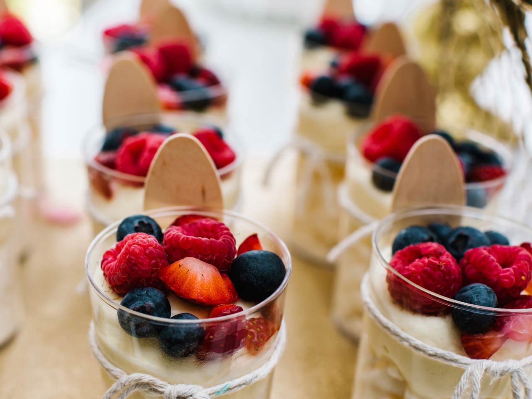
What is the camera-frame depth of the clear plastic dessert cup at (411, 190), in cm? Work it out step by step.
Edge pixels: (459, 157), (333, 316)
Real size across the view ≈ 7.8 cm
Apparent size = √((459 - 333)² + (316 - 157)²) = 203 px
Focal length ≈ 1030 px
Depth = focal length × real size / apparent size = 1030 × 7.8 / 203 = 39.6 cm
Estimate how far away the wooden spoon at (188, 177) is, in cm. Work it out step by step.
Edge pixels: (145, 178), (220, 178)
Real size across the view ≈ 2.5 cm
Apparent size = 220 - 145 = 75 px
Depth = focal length × real size / apparent size = 1030 × 2.5 / 75 = 34.3 cm
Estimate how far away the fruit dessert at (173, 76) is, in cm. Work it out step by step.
Edge pixels: (161, 40), (199, 112)
Real size across the view ≈ 3.7 cm
Apparent size = √((199 - 161)² + (112 - 40)²) = 81 px
Depth = focal length × real size / apparent size = 1030 × 3.7 / 81 = 47.0 cm
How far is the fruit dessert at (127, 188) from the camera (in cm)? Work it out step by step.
Edge pixels: (87, 174), (240, 174)
Real size across the view ≈ 5.5 cm
Apparent size = 240 - 87 = 153 px
Depth = focal length × real size / apparent size = 1030 × 5.5 / 153 = 37.0 cm
